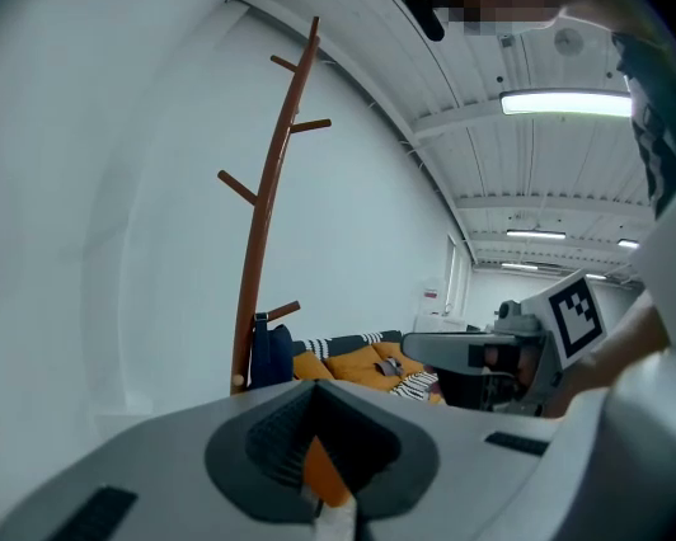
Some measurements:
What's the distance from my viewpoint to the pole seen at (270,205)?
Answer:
309 millimetres
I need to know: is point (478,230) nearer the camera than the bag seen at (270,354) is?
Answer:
No
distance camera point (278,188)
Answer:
868 millimetres
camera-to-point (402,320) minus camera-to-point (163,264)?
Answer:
1397 millimetres
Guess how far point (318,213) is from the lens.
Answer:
1054 millimetres
